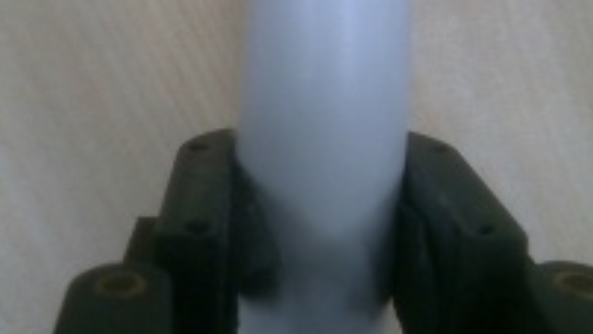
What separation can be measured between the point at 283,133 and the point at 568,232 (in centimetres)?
8.6

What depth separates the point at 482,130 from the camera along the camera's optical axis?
134mm

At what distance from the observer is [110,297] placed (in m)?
0.066

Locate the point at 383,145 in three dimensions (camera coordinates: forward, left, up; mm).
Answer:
(85, -11, 3)

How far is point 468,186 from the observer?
0.084m

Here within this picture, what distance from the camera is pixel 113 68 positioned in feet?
0.400

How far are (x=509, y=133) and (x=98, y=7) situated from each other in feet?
0.283

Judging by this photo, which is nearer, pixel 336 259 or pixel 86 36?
pixel 336 259

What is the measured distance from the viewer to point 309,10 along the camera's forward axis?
0.260 feet

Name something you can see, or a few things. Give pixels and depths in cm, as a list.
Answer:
- toothbrush (321, 121): 8.1 cm

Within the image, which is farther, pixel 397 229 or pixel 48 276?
pixel 48 276

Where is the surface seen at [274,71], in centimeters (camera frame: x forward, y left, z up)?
(8.2, 0.3, 1.2)

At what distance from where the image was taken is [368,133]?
0.083m

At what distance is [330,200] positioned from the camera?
0.276 feet

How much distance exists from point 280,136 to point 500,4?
0.221ft

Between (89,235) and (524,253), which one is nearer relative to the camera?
(524,253)

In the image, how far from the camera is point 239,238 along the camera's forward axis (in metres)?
0.086
